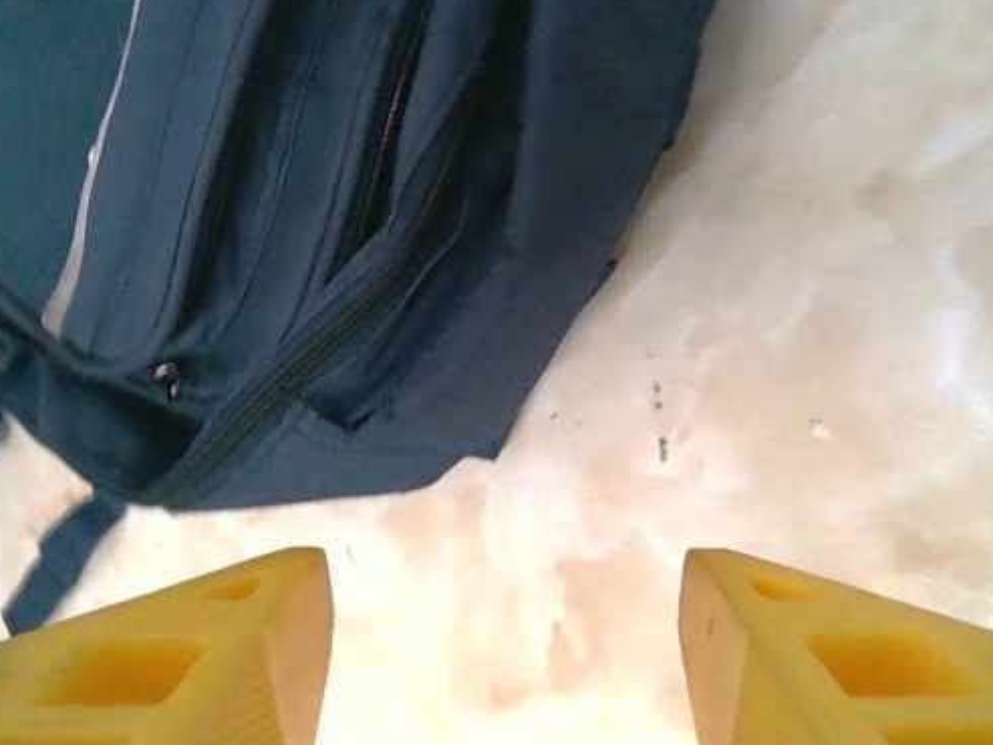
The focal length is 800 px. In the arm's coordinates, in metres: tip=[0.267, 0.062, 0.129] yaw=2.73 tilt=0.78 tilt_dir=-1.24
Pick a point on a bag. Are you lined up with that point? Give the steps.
Bag: pixel (270, 107)
Where the gripper would land if lowered vertically: (778, 469)
Error right in the image ≈ -0.098 m
Error up in the image ≈ 0.089 m
Image right, in the arm's axes = (cos(yaw), sin(yaw)) = (cos(2.73), sin(2.73)) = (-0.916, 0.400)
Image up, in the arm's axes = (-sin(yaw), cos(yaw)) = (-0.400, -0.916)
Move = error right · image right + error up · image up = -0.098 · (-0.916, 0.400) + 0.089 · (-0.400, -0.916) = (0.054, -0.121) m
New position = tip + move = (0.267, 0.062) + (0.054, -0.121) = (0.321, -0.059) m
Length of the move = √(0.054² + (-0.121)²) = 0.133 m
Lined up (within 0.02 m)? 0.133 ≥ 0.02, so no
